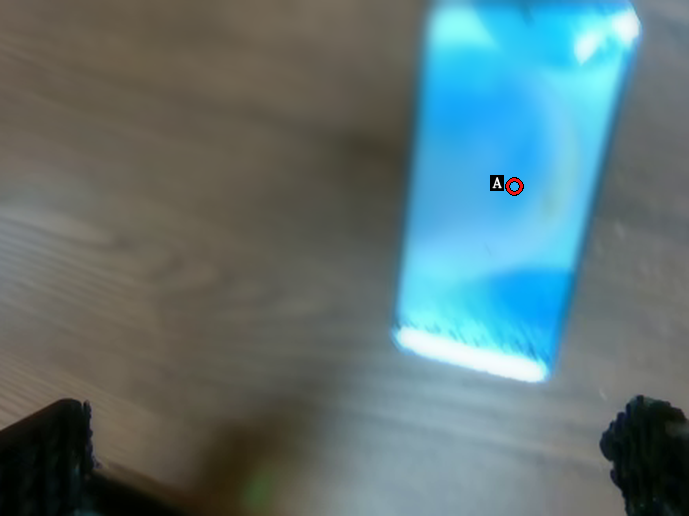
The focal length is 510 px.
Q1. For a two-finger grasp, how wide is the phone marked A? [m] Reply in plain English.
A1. The true width of the phone marked A is 0.077 metres.

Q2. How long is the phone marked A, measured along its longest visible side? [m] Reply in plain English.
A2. At its longest, the phone marked A measures roughly 0.164 metres.

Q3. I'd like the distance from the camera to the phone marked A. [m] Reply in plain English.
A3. The phone marked A lies at roughly 0.212 metres from the camera.

